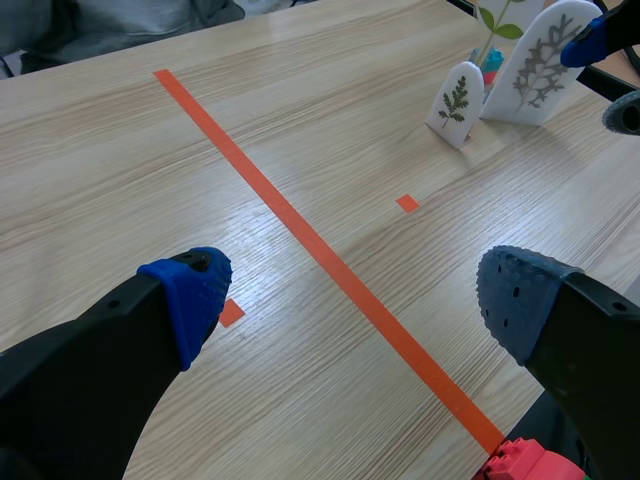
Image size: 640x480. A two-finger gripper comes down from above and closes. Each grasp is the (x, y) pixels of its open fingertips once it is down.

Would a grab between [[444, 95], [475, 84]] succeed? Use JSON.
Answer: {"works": true}

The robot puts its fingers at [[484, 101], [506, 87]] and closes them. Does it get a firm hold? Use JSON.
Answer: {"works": false, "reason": "finger_hits_object"}

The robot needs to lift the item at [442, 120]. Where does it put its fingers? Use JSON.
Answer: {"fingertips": [[435, 74], [494, 112]]}

